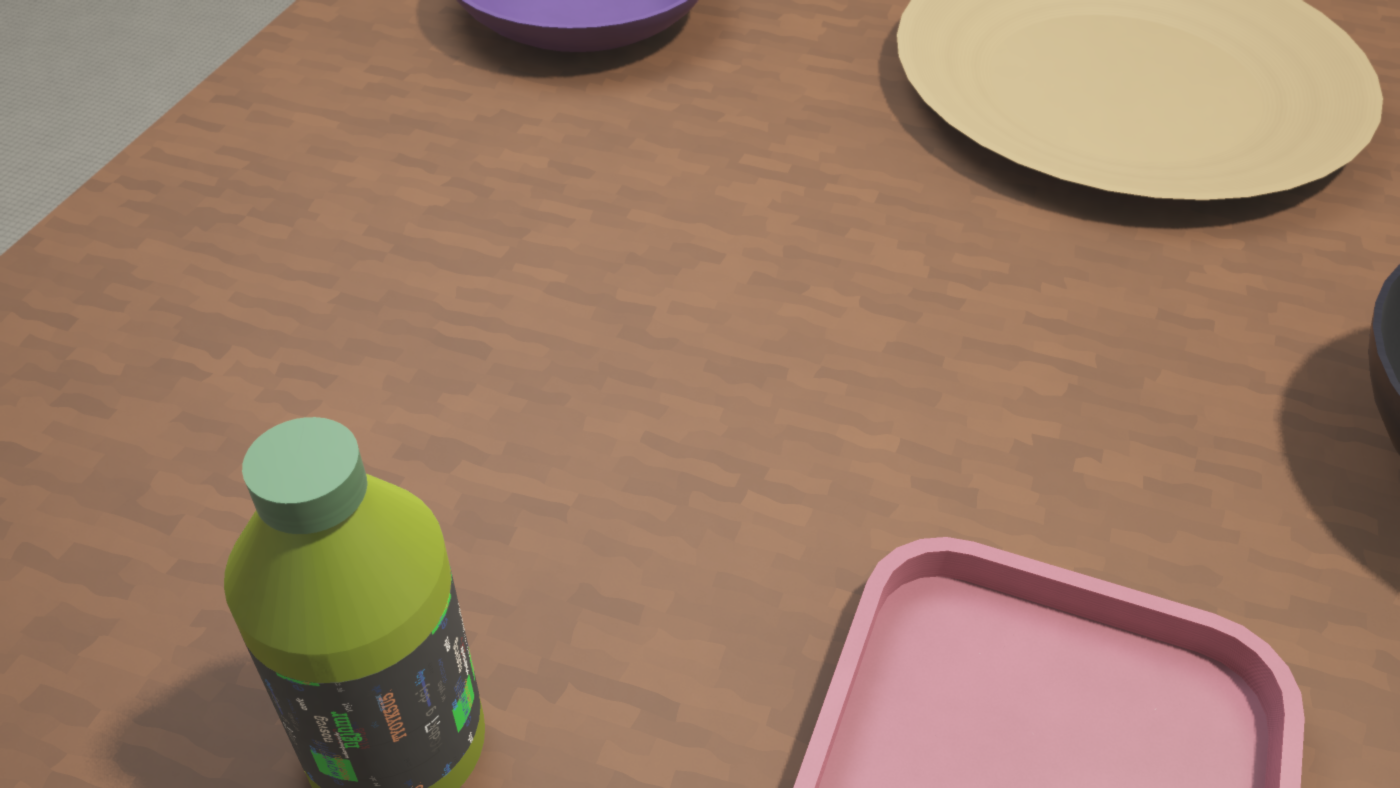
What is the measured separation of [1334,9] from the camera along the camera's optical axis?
0.793 metres

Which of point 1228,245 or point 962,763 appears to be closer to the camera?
point 962,763

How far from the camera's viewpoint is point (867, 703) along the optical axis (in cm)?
44.7

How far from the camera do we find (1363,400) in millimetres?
557

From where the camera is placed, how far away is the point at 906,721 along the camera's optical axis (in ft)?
1.452

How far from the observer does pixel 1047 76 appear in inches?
28.71

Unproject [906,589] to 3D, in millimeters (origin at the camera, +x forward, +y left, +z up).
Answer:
(481, -79, -75)

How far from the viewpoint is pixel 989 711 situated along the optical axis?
0.446 m

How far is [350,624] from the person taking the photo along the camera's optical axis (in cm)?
34.3

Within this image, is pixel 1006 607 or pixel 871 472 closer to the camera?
pixel 1006 607

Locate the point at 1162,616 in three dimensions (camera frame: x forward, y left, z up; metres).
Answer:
(0.457, -0.168, -0.081)

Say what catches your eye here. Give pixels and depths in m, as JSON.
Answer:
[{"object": "plate", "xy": [1148, 89], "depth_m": 0.721}]

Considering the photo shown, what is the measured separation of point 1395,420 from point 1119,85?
1.010ft

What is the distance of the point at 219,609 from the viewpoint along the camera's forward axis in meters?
0.476

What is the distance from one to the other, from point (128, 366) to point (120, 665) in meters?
0.160

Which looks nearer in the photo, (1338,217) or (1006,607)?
(1006,607)

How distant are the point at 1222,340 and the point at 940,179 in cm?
16.8

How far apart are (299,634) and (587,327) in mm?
268
